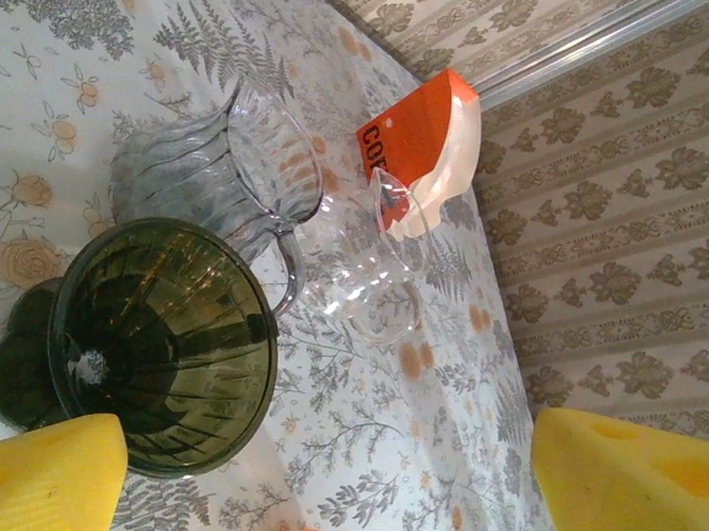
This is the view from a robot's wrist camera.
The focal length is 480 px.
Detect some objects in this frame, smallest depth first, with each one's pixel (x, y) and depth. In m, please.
1. clear glass pitcher: [245, 172]; 0.237 m
2. orange coffee filter box: [428, 140]; 0.477 m

